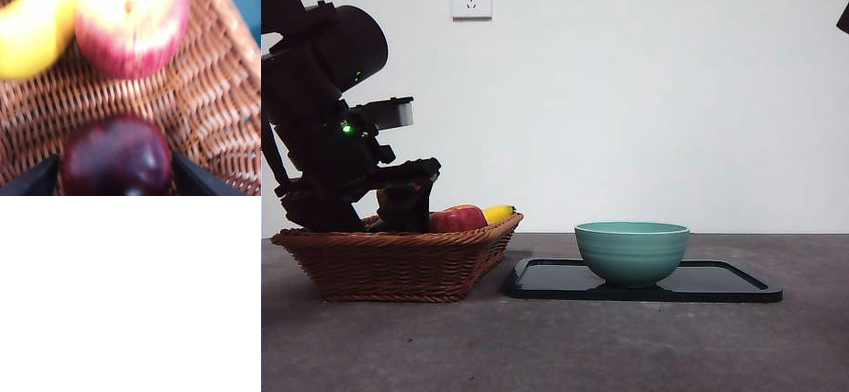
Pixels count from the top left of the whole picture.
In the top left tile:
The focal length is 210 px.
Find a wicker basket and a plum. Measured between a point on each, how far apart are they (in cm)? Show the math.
Wicker basket: pixel (205, 99), depth ~ 14.8 cm
Plum: pixel (117, 173), depth ~ 9.2 cm
Gap in the image plane ~ 7.1 cm
Depth gap = 14.8 - 9.2 = 5.6 cm
Distance = sqrt(gap in the image plane**2 + depth gap**2) = sqrt(7.1**2 + 5.6**2) = 9.0 cm
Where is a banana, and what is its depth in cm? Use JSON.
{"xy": [20, 38], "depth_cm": 10.9}
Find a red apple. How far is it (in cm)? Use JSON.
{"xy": [131, 34], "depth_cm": 10.9}
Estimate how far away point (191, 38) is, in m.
0.147
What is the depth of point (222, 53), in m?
0.132
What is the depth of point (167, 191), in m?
0.101
